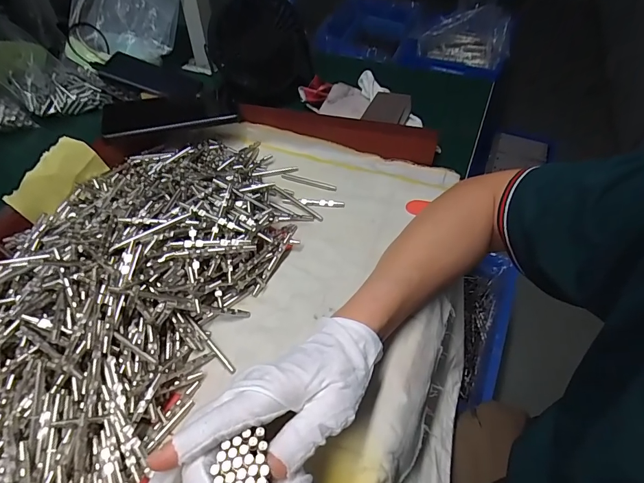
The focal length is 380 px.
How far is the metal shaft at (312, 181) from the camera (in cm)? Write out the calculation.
Edge pixels: (282, 175), (336, 189)
Actual span ≈ 6.6 cm
Span in the image = sqrt((336 - 282)^2 + (189 - 175)^2) = 56 px
Depth = focal length * actual span / span in the image = 380 * 6.6 / 56 = 44.8 cm
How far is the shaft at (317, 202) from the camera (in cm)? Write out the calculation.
Edge pixels: (282, 200), (344, 204)
Actual span ≈ 7.0 cm
Span in the image = sqrt((344 - 282)^2 + (204 - 200)^2) = 62 px
Depth = focal length * actual span / span in the image = 380 * 7.0 / 62 = 42.9 cm
